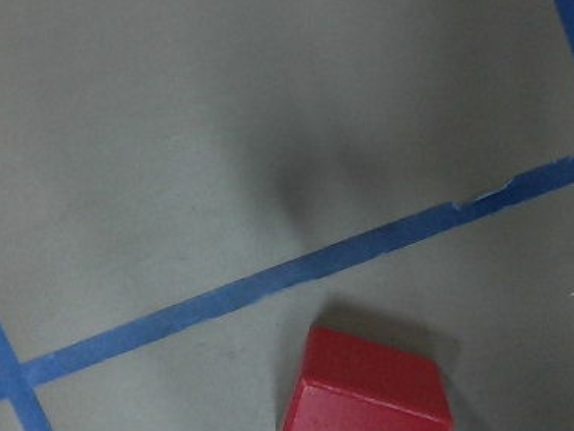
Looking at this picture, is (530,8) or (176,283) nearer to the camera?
(530,8)

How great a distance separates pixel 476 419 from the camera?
0.858 ft

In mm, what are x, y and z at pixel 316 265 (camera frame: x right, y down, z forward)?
(11, 18, 257)

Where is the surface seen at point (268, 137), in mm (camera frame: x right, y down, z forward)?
(-6, -27, 251)

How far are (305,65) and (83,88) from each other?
7.8cm

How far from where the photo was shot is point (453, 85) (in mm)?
242

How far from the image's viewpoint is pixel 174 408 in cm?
27.1

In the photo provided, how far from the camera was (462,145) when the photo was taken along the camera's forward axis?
0.245 metres

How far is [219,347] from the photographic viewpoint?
266 mm

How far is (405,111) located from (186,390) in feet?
0.426

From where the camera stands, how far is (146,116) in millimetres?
254

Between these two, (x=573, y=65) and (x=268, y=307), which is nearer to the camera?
(x=573, y=65)

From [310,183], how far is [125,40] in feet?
0.264

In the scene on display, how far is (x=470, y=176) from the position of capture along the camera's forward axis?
24.6 cm

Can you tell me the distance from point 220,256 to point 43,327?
0.232 feet

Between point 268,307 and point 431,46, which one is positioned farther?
point 268,307

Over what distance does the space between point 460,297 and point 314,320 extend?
2.12 inches

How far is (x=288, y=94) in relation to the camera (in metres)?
0.248

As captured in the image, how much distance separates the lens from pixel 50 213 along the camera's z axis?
0.263 m

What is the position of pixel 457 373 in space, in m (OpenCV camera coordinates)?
(0.063, 0.058, 0.259)
